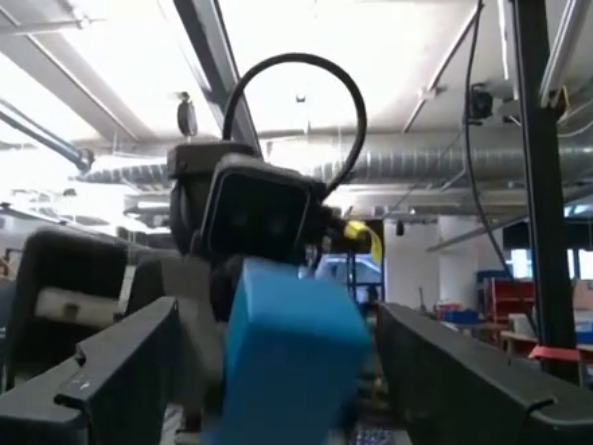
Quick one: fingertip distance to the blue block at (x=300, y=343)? Around 0.012 metres to the blue block at (x=300, y=343).
